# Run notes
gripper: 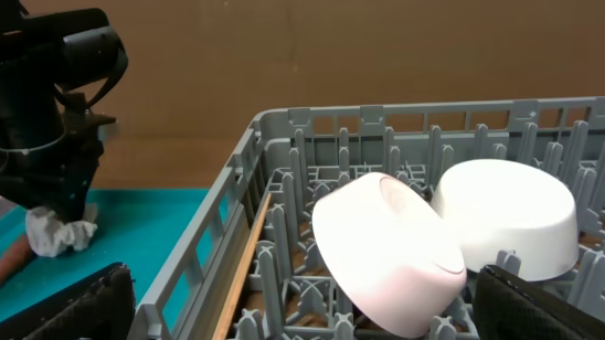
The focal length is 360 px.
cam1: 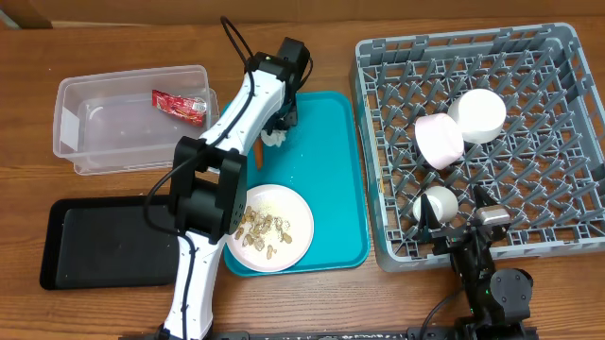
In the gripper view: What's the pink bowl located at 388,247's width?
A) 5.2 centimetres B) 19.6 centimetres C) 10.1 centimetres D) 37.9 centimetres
C)
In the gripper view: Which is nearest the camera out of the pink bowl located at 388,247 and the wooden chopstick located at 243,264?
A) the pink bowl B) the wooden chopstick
A)
